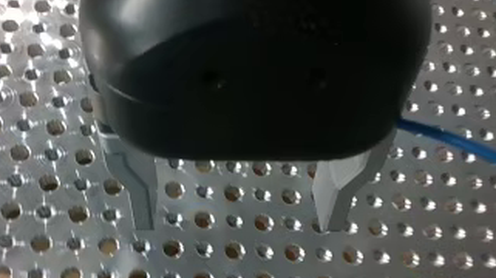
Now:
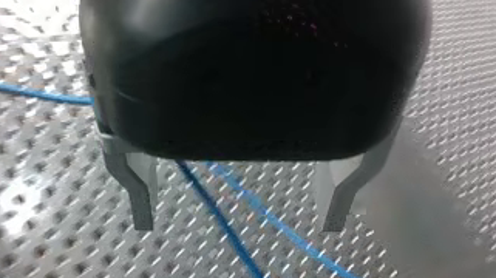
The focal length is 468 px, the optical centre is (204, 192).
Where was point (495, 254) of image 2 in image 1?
out of view
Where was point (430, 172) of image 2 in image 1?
out of view
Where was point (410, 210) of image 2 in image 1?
out of view
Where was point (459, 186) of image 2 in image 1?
out of view
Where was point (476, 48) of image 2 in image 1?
out of view
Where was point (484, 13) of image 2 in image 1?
out of view
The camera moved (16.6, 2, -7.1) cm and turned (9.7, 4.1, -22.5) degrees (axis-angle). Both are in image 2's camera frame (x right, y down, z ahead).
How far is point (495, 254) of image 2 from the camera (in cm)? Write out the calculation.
In image 1: out of view, so can't triangulate
Depth by eye ≈ 46.9 cm
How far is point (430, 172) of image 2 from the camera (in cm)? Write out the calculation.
In image 1: out of view, so can't triangulate
Depth by eye ≈ 48.4 cm
